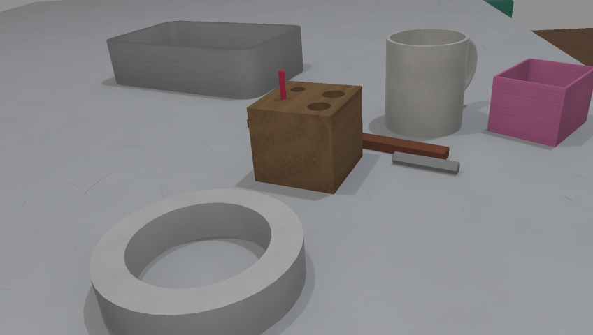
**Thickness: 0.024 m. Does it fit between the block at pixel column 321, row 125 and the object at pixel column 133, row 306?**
yep

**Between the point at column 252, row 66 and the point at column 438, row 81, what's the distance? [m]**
0.208

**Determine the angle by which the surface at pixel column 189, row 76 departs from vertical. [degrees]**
0

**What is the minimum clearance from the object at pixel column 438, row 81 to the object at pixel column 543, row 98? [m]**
0.022

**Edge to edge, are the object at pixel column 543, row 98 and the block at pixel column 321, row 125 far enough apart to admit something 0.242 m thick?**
nope

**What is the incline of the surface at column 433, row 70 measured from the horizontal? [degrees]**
90

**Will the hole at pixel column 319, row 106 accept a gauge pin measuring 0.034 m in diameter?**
nope

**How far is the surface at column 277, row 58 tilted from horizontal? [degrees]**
90

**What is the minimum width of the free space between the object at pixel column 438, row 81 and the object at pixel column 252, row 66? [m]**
0.151

